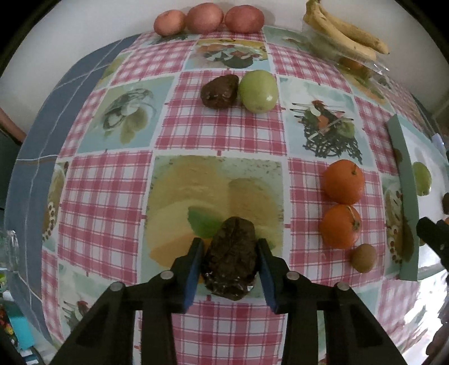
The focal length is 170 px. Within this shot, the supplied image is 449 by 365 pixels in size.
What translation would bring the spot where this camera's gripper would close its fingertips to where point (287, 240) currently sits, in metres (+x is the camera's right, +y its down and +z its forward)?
(0.049, 0.000, 0.000)

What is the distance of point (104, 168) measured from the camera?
0.479 ft

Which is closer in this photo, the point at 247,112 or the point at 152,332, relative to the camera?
the point at 152,332

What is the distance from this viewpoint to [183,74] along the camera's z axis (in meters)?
0.179

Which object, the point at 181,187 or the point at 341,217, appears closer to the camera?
the point at 341,217

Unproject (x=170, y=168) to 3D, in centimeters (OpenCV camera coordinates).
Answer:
(-5.1, -2.6, 14.6)

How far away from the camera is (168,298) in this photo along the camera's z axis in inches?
2.47

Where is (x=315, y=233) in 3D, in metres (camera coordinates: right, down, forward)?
(0.076, 0.031, 0.132)

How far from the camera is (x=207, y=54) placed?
19.1 centimetres

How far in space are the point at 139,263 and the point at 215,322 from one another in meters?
0.079

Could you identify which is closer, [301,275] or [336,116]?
[301,275]

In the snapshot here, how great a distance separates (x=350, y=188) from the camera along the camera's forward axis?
0.112 metres

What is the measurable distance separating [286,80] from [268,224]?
182mm

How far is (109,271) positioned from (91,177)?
101 mm

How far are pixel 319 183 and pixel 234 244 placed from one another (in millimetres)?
99

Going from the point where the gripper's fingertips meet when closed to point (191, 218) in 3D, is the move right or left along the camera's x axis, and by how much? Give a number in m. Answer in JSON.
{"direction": "left", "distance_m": 0.028}

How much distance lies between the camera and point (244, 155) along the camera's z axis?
150mm

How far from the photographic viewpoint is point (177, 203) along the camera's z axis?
0.452 ft

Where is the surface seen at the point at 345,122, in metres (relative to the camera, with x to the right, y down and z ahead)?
(0.149, -0.095, 0.164)

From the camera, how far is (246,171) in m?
0.146

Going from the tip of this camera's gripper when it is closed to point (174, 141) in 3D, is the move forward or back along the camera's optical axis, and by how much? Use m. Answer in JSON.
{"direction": "forward", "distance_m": 0.022}

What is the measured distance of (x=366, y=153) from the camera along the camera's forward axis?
0.505 ft

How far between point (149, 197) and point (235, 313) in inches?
4.74

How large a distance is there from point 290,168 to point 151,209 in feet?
0.420

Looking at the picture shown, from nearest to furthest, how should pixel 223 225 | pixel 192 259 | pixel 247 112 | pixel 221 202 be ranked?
pixel 192 259 → pixel 223 225 → pixel 221 202 → pixel 247 112

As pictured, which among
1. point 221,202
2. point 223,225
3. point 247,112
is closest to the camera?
point 223,225

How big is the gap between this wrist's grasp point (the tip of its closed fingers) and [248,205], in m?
0.034
